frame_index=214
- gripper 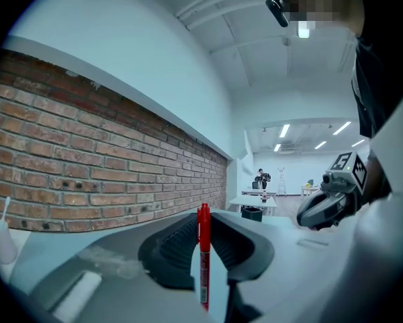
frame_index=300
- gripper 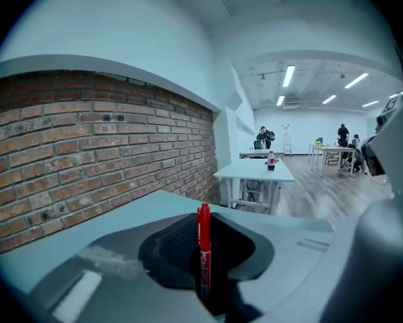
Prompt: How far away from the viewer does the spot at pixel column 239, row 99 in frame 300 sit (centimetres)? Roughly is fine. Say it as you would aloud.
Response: One hundred twenty centimetres.

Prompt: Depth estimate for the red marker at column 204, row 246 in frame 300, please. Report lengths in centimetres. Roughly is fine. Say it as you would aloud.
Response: Nine centimetres.

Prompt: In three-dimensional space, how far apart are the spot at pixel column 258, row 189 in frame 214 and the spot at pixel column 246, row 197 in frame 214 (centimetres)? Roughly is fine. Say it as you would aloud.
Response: One hundred seventy-seven centimetres.

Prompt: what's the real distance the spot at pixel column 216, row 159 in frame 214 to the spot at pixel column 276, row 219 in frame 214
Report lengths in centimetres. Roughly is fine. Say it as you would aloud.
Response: One hundred one centimetres.

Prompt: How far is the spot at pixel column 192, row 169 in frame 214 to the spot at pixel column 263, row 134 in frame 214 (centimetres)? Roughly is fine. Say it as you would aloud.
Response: Four hundred six centimetres.

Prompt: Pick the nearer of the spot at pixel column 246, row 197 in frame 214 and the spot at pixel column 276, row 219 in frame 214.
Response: The spot at pixel column 276, row 219 in frame 214.

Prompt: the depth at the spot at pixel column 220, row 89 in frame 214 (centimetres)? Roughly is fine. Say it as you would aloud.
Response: One hundred thirty-eight centimetres.

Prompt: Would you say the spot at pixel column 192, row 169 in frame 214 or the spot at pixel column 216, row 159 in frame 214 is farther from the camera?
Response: The spot at pixel column 216, row 159 in frame 214.

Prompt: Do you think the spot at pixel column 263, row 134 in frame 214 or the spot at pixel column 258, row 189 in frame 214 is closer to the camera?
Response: The spot at pixel column 258, row 189 in frame 214.

